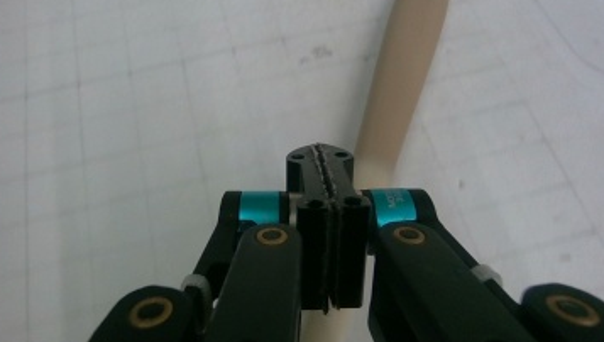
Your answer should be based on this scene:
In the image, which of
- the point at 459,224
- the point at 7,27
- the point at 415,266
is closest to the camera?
the point at 415,266

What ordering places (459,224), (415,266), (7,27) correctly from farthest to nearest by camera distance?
(7,27) > (459,224) > (415,266)

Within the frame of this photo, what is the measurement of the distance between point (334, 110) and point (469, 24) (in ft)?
0.267

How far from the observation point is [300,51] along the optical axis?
169mm

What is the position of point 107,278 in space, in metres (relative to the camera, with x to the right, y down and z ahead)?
(-0.073, 0.040, 0.133)

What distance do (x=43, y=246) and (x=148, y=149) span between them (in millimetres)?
54

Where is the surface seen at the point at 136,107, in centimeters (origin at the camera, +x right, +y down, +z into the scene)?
(-7.3, -2.8, 15.6)

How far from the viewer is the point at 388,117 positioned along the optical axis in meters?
0.155

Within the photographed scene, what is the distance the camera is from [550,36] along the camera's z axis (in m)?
0.178

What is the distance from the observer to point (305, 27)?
0.174 metres

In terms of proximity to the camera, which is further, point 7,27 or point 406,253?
point 7,27

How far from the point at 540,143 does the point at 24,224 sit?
0.213m

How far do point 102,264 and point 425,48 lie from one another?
0.164 metres

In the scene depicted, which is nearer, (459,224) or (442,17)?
(459,224)

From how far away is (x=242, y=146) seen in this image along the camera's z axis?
0.153 metres

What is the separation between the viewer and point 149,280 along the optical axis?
134 millimetres

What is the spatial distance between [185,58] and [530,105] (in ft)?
0.508

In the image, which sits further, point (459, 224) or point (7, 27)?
point (7, 27)

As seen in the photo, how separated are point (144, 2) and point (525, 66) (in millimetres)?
183

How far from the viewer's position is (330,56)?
169 mm

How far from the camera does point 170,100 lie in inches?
6.22

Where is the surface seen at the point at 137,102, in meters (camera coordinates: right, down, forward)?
(-0.072, -0.030, 0.157)

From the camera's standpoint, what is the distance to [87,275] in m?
0.133
